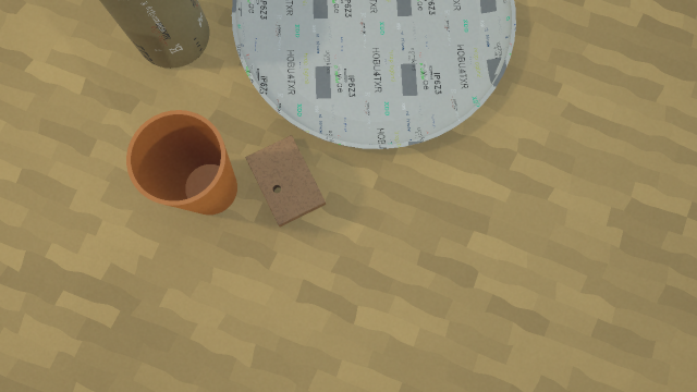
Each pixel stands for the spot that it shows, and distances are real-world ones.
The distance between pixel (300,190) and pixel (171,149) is 108mm.
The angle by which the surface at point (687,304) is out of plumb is 90 deg.
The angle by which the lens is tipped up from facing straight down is 11 deg.
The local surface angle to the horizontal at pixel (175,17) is 90 deg.
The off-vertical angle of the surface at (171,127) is 6 deg.
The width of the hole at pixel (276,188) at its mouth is 7mm.
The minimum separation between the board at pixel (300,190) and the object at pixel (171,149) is 14mm.
